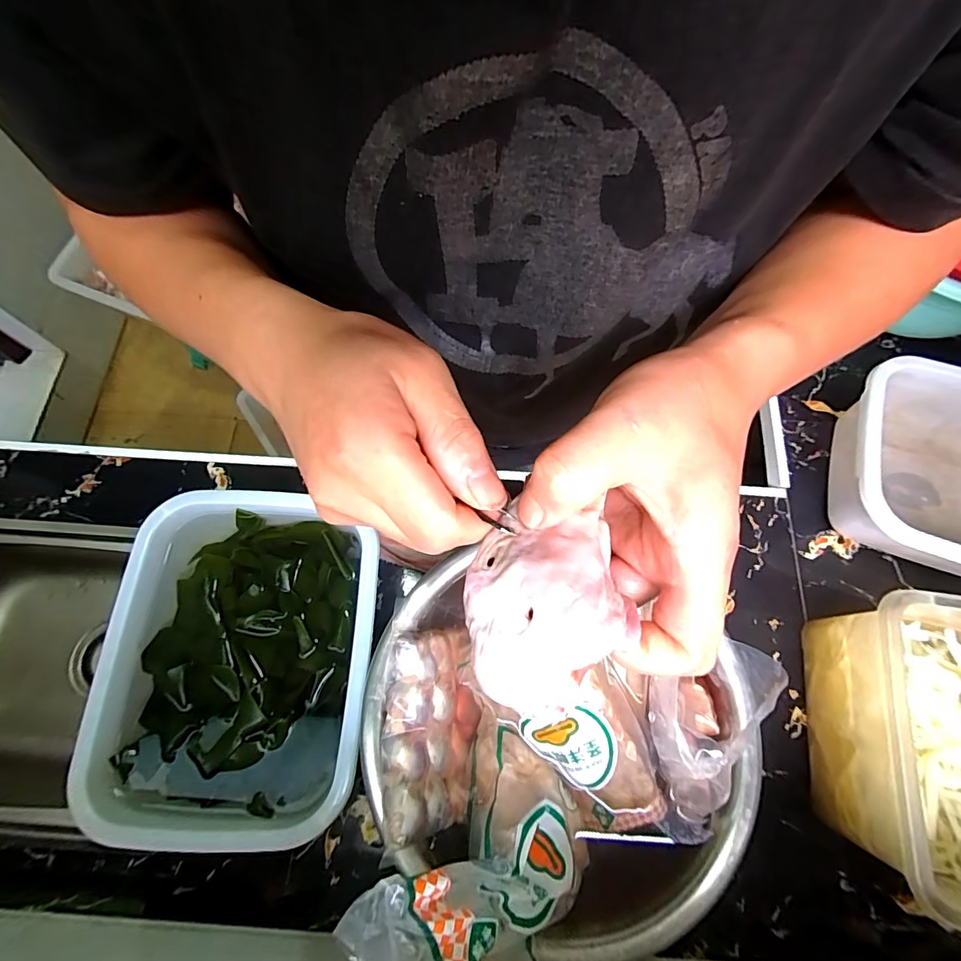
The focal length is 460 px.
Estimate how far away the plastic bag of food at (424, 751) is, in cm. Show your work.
Endpoints: (443, 628), (415, 843)
True span ≈ 21.1 cm
Apparent span = √((443 - 415)² + (843 - 628)²) = 217 px
Distance from the camera = focal length × true span / apparent span = 460 × 21.1 / 217 = 44.7 cm
